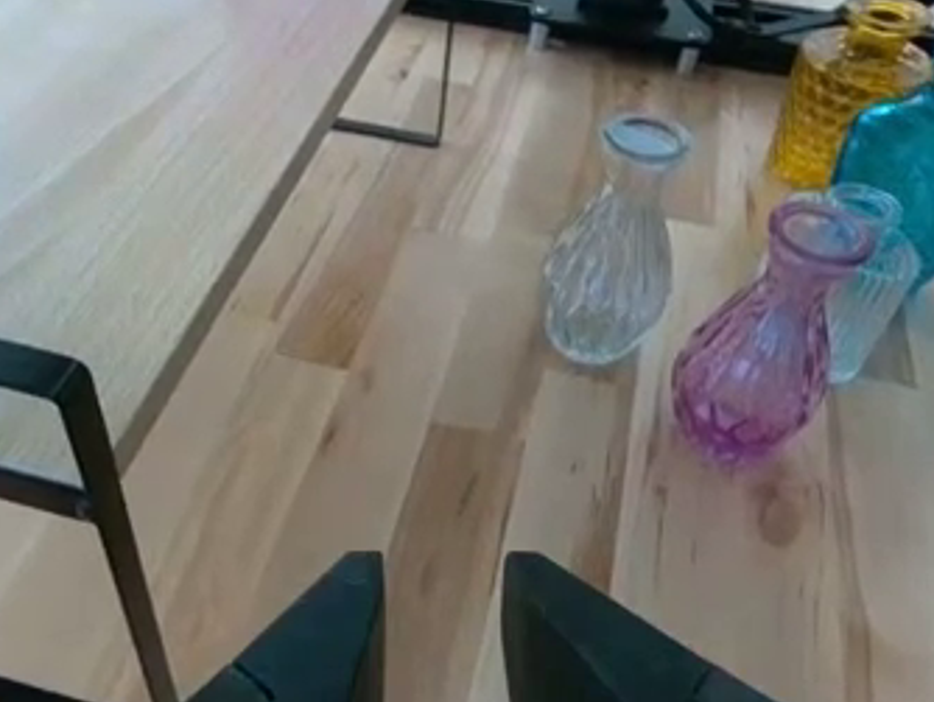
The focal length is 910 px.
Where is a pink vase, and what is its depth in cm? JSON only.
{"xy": [748, 373], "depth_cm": 36.7}
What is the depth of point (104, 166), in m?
0.279
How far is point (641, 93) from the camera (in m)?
0.617
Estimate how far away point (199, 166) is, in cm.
28.0
